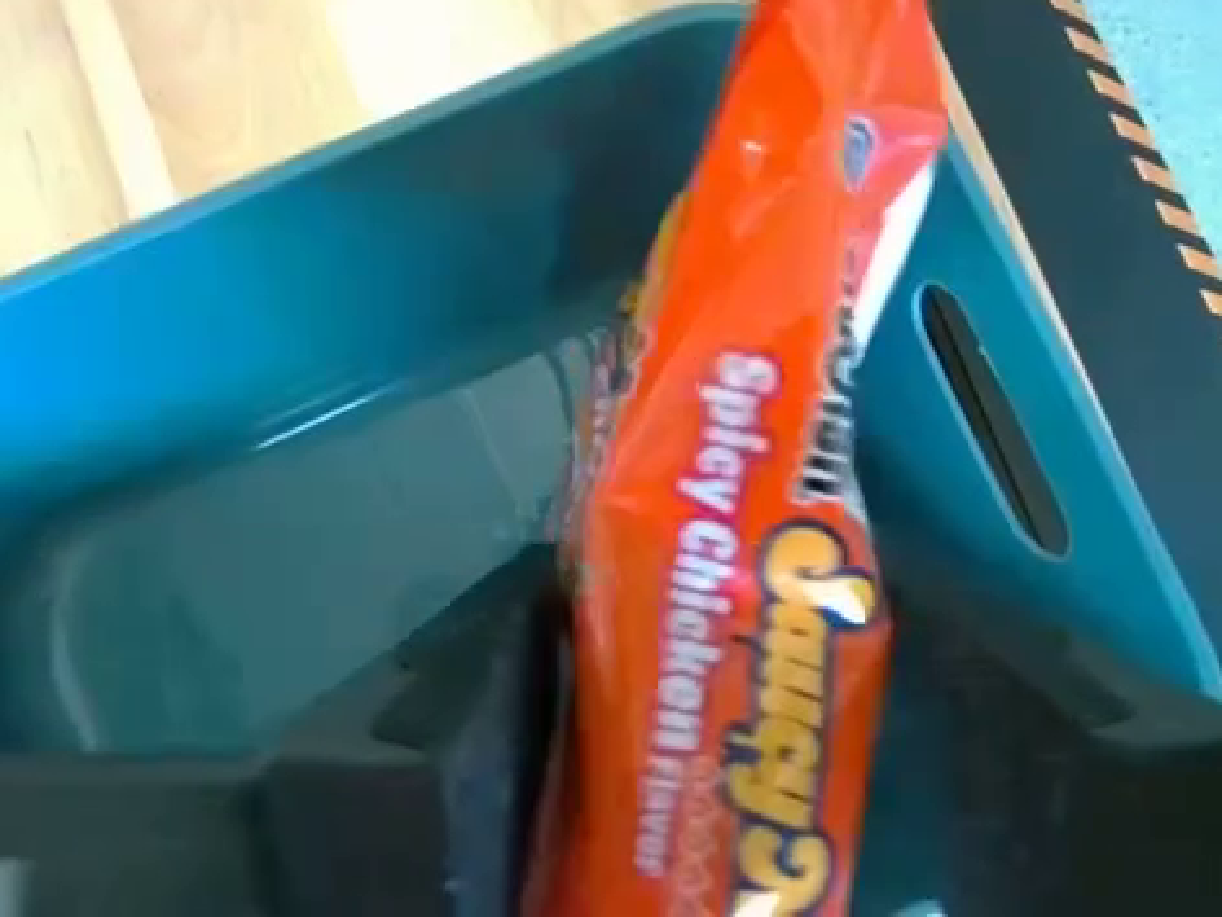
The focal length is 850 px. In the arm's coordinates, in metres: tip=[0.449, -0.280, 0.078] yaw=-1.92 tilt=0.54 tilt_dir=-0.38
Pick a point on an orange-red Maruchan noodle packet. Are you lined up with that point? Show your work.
Orange-red Maruchan noodle packet: pixel (757, 428)
Where the gripper would land: (699, 593)
Gap right in the picture ≈ 0.002 m
Gap up in the picture ≈ 0.015 m
Picture right, in the arm's axes = (cos(yaw), sin(yaw)) = (cos(-1.92), sin(-1.92)) = (-0.342, -0.940)
Picture up, in the arm's axes = (-sin(yaw), cos(yaw)) = (0.940, -0.342)
Move = gap right × picture right + gap up × picture up = 0.002 × (-0.342, -0.940) + 0.015 × (0.940, -0.342) = (0.013, -0.007) m
Target = tip + move = (0.449, -0.280) + (0.013, -0.007) = (0.462, -0.287) m
Length of the move = √(0.013² + (-0.007)²) = 0.015 m
Lined up (within 0.02 m)? 0.015 < 0.02, so yes
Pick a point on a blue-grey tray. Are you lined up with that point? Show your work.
Blue-grey tray: pixel (179, 428)
Where the gripper would land: (699, 593)
Gap right in the picture ≈ -0.096 m
Gap up in the picture ≈ 0.032 m
Picture right, in the arm's axes = (cos(yaw), sin(yaw)) = (cos(-1.92), sin(-1.92)) = (-0.342, -0.940)
Picture up, in the arm's axes = (-sin(yaw), cos(yaw)) = (0.940, -0.342)
Move = gap right × picture right + gap up × picture up = -0.096 × (-0.342, -0.940) + 0.032 × (0.940, -0.342) = (0.063, 0.079) m
Target = tip + move = (0.449, -0.280) + (0.063, 0.079) = (0.512, -0.201) m
Length of the move = √(0.063² + 0.079²) = 0.101 m
Lined up (within 0.02 m)? 0.101 ≥ 0.02, so no
